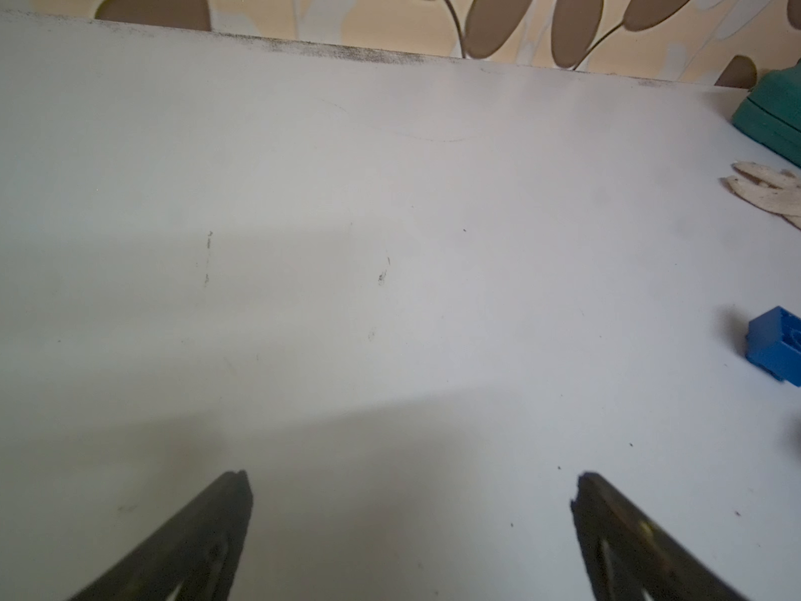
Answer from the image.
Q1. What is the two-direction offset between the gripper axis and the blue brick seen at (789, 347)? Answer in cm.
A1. 21.9 centimeters right / 2.3 centimeters down

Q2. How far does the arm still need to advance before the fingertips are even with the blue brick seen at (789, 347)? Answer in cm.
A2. about 9.9 centimeters

